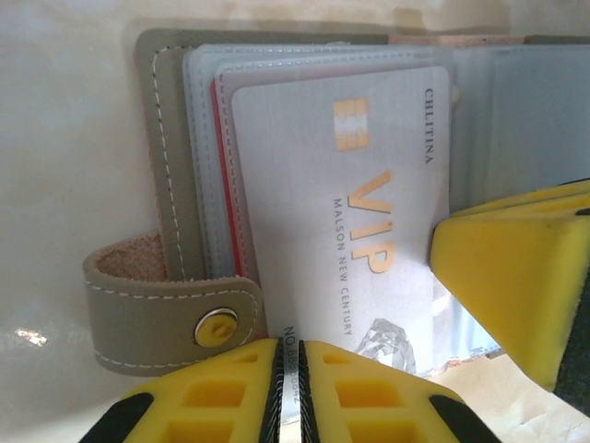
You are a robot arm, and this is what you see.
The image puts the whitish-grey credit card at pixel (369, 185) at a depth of 90 millimeters.
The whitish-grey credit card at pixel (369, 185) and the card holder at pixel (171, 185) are 47 millimeters apart.
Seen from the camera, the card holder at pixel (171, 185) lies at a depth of 81 millimeters.
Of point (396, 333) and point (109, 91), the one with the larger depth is point (396, 333).
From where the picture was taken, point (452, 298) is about 109 millimeters away.
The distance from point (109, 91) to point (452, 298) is 105 millimeters.
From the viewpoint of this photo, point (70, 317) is 82 millimeters away.
